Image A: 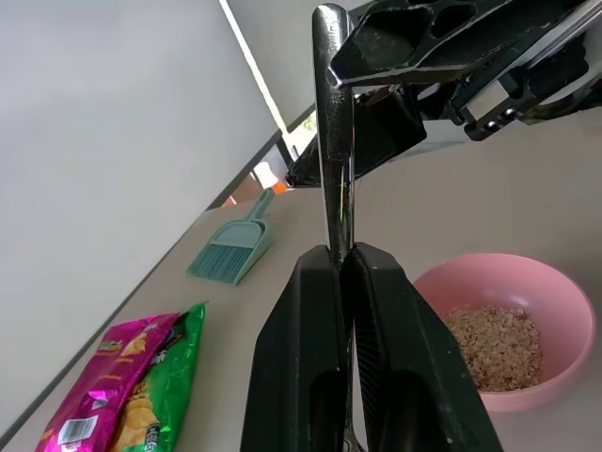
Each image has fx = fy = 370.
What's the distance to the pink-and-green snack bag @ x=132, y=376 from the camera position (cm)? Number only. 40.5
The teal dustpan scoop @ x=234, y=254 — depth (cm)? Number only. 59.0
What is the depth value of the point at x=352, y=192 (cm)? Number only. 9.3
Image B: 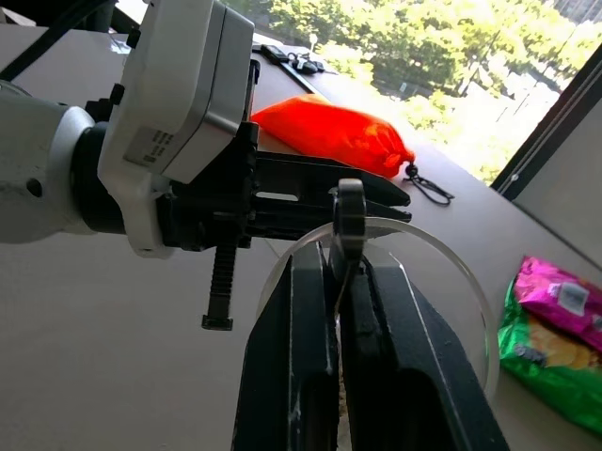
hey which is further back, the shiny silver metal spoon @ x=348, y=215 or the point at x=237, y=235 point at x=237, y=235
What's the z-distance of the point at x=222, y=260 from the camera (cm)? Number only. 16.3
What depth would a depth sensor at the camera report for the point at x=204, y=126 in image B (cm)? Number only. 10.4
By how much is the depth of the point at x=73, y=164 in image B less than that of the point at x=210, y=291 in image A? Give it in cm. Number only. 41.5
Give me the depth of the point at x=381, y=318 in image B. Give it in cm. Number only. 6.6
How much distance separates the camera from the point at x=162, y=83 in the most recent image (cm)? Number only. 9.6
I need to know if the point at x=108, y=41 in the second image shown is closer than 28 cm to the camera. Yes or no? No
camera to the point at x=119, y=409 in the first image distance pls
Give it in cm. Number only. 37.9
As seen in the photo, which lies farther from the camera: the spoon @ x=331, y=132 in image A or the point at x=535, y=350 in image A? point at x=535, y=350 in image A
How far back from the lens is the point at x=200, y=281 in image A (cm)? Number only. 60.0
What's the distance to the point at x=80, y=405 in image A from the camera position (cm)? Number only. 39.5
